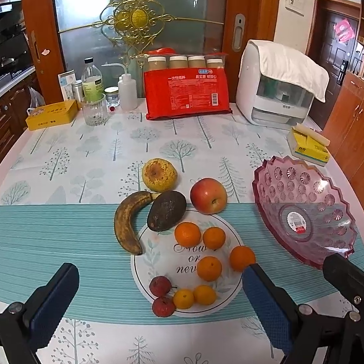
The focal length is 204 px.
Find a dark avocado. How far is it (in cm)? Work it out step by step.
Location: (167, 211)
Edges: (158, 232), (176, 190)
Apparent size = sqrt((176 - 158)^2 + (232 - 190)^2) = 46 px
True size: about 8.0 cm
Distance = focal length * true size / apparent size = 204 * 8.0 / 46 = 35.5 cm
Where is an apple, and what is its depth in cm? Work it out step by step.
Location: (208, 196)
Edges: (198, 181), (220, 212)
Apparent size = sqrt((220 - 198)^2 + (212 - 181)^2) = 38 px
True size: about 7.0 cm
Distance = focal length * true size / apparent size = 204 * 7.0 / 38 = 37.6 cm
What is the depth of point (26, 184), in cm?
44.4
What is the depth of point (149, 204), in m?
0.406
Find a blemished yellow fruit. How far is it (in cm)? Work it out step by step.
Location: (159, 175)
Edges: (141, 175), (177, 175)
Apparent size = 177 - 141 = 36 px
True size: about 7.2 cm
Distance = focal length * true size / apparent size = 204 * 7.2 / 36 = 40.8 cm
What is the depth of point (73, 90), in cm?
59.8
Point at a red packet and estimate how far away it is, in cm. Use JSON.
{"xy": [186, 90], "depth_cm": 53.6}
